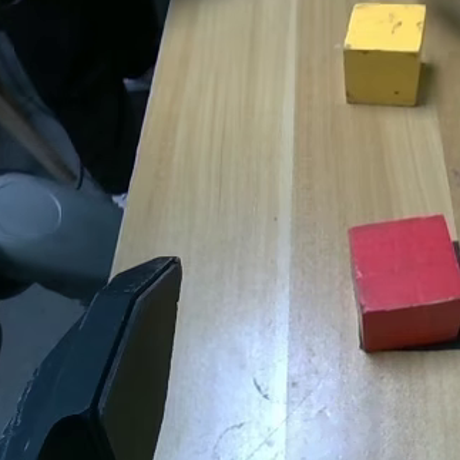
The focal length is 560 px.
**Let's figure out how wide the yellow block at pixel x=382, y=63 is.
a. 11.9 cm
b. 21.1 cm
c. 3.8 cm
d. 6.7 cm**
c.

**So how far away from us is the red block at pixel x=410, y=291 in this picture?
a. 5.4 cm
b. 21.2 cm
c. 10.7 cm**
b.

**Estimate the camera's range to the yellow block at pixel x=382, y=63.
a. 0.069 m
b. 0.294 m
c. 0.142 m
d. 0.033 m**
b.

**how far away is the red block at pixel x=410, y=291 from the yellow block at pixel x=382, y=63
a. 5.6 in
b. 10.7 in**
a.

